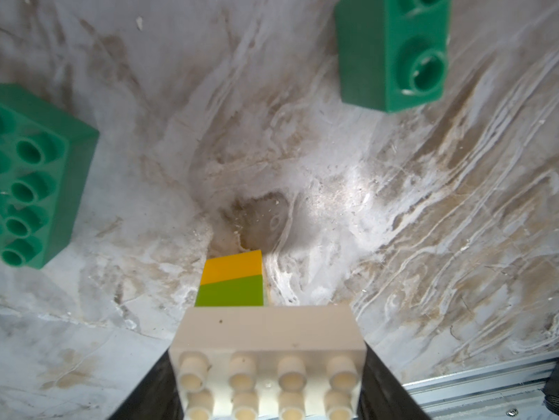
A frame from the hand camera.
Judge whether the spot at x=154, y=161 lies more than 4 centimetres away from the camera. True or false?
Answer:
True
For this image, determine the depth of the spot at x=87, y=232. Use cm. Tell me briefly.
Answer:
Estimated at 11.5 centimetres.
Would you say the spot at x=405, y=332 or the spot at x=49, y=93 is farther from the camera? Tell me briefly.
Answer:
The spot at x=405, y=332 is the more distant one.
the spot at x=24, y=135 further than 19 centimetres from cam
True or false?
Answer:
False
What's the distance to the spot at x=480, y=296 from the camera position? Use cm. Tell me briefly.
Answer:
About 16.2 centimetres.
